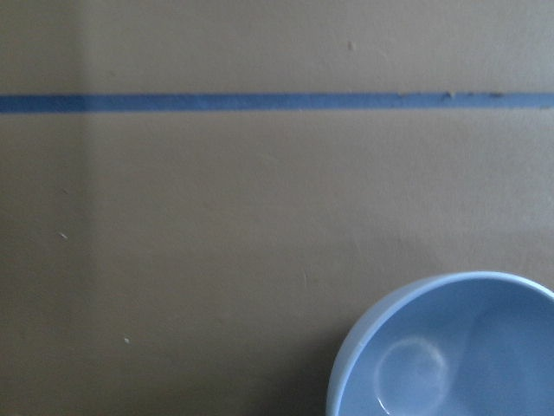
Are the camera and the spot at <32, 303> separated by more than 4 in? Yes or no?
yes
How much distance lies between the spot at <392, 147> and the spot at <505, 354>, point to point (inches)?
4.9 in
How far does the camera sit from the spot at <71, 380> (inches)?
8.0 in
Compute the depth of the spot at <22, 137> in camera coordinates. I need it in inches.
8.0 in
